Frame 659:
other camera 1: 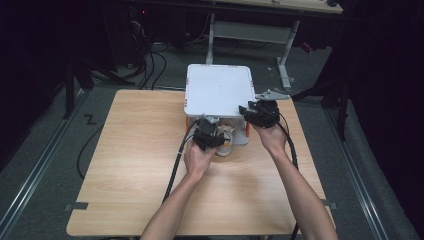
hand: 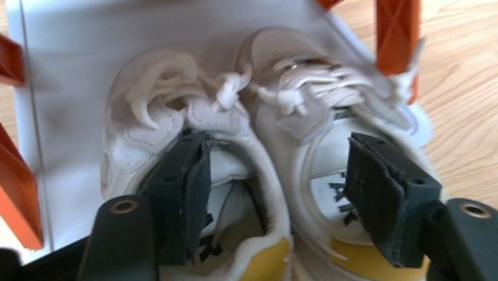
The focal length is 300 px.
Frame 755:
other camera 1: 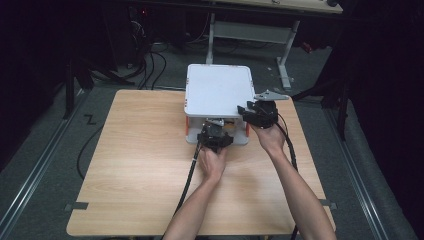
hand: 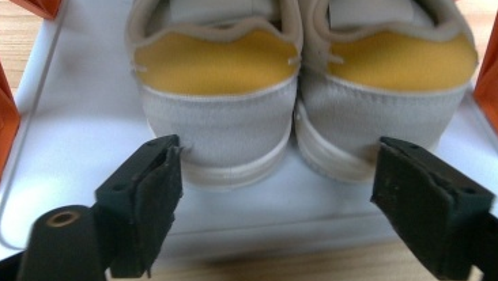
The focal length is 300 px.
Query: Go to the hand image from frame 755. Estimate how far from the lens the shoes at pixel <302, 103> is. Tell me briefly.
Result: The shoes at pixel <302, 103> has a depth from the camera of 4.2 in.
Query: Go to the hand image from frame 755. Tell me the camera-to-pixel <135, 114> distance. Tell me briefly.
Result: Measured from the camera, pixel <135, 114> is 5.7 in away.
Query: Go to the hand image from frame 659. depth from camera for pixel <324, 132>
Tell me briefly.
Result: The range from the camera to pixel <324, 132> is 4.0 in.
